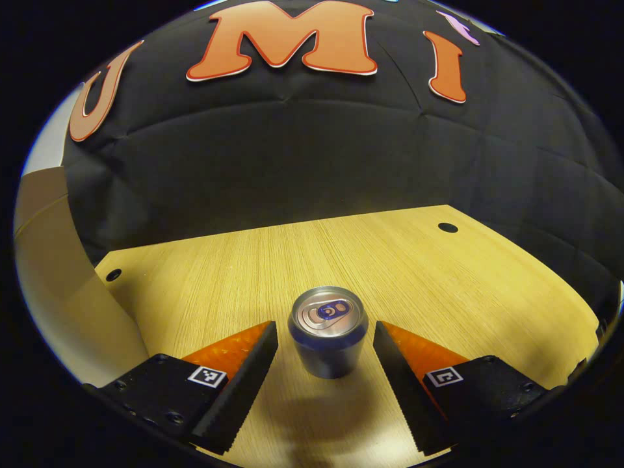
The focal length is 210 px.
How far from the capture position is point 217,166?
1.301 feet

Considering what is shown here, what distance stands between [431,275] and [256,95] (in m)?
0.51

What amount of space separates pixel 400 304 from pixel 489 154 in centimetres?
71.6

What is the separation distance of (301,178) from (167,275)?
1.301 ft

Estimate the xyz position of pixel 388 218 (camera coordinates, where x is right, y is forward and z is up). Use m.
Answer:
(0.210, 0.545, 0.049)

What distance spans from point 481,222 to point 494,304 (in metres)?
0.71

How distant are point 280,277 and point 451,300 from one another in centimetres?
30.5

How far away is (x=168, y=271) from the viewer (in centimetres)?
38.6

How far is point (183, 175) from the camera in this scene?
386 mm

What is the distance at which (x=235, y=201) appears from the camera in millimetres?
467

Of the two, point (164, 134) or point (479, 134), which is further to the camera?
point (479, 134)

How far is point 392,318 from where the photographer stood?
25.9 centimetres

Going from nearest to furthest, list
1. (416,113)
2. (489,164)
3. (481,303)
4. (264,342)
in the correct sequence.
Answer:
(264,342) < (481,303) < (416,113) < (489,164)

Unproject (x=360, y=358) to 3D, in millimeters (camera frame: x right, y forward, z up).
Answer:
(56, 205, -171)

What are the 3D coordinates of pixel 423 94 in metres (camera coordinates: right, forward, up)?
(0.271, 0.353, 0.404)

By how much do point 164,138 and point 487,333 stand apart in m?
0.71

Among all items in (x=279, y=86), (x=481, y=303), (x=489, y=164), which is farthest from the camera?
(x=489, y=164)

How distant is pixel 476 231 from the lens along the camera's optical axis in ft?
1.48

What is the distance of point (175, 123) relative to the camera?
0.30m

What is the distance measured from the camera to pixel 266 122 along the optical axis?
0.35m

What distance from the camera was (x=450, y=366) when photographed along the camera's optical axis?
0.218 ft

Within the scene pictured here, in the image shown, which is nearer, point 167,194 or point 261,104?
point 261,104

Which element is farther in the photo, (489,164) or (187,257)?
(489,164)
